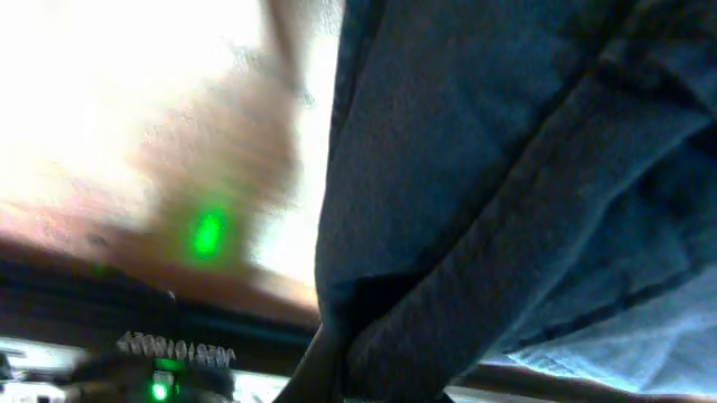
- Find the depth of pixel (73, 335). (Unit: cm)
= 13.4
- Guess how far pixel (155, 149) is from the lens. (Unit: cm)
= 10.0
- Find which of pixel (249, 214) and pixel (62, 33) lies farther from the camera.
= pixel (249, 214)
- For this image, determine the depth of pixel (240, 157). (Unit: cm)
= 10.3
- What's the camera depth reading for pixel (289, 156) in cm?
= 10.3
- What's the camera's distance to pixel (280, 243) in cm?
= 13.4
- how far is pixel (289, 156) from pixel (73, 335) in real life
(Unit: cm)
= 11.2
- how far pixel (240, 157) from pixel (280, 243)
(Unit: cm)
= 4.2
